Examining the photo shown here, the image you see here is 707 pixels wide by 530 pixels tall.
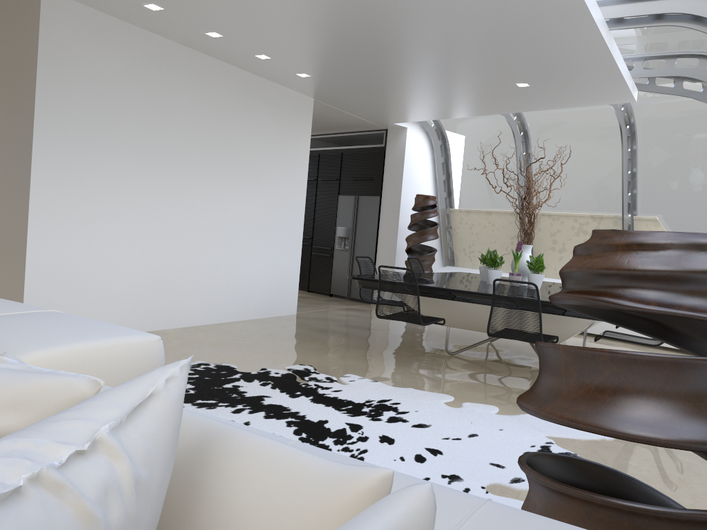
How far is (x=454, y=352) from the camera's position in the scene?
20.6 feet

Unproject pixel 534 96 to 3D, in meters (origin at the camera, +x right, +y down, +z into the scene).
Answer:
(2.08, -1.94, 7.05)

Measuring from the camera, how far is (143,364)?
63.2 inches

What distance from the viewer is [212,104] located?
6.61 metres

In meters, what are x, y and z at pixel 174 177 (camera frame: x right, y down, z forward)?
(-1.83, -0.89, 6.25)

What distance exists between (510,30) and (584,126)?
161 inches

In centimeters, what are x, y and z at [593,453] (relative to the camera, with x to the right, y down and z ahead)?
(140, 110, 358)

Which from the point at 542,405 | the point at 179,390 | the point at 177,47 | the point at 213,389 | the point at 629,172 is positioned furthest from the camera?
the point at 629,172

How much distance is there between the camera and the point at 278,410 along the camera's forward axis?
384cm

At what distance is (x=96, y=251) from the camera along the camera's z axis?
5.56 meters

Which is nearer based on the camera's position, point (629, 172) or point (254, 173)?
point (254, 173)

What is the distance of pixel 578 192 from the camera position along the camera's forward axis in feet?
29.2

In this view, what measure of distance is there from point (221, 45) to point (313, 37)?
107cm

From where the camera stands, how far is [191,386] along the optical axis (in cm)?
422

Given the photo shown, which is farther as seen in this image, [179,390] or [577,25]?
[577,25]

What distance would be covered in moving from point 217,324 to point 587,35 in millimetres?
4694

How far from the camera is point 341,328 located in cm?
738

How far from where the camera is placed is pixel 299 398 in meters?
4.16

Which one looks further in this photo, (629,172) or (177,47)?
(629,172)

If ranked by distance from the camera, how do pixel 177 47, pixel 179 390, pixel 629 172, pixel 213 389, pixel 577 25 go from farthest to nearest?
pixel 629 172 > pixel 177 47 > pixel 577 25 > pixel 213 389 > pixel 179 390

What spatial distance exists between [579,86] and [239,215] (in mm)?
3991

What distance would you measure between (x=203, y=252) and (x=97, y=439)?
6228 mm

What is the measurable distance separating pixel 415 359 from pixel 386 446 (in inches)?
102
